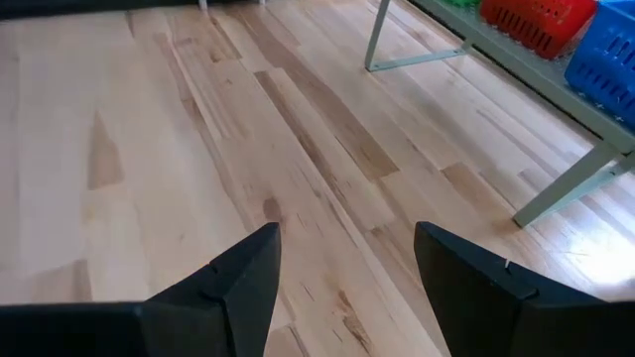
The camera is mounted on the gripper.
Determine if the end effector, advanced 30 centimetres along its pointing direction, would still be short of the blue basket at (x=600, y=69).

no

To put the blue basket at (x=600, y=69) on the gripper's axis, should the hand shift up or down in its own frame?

In the tool frame, the vertical direction toward the blue basket at (x=600, y=69) is up.

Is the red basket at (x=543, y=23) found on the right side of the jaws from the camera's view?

yes

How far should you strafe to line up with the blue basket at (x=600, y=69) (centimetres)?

I need to move sideways to line up with the blue basket at (x=600, y=69), and the move is 19.5 centimetres to the right.

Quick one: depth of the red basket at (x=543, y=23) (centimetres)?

Along the camera's viewing axis, the red basket at (x=543, y=23) is 27.7 centimetres out.

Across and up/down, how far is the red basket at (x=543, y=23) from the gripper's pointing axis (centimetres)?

The sideways and vertical offset from the gripper's axis to the red basket at (x=543, y=23) is 18.0 centimetres to the right and 8.4 centimetres up.

